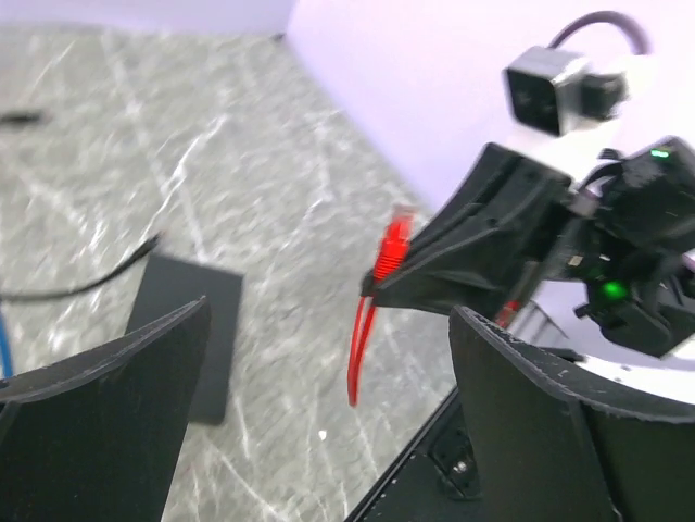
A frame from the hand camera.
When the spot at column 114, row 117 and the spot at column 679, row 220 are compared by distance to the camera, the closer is the spot at column 679, row 220.
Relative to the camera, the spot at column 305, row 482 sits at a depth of 40.5 cm.
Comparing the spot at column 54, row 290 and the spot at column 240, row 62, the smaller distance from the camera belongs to the spot at column 54, row 290.
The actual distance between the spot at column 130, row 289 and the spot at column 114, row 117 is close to 25.2 cm.
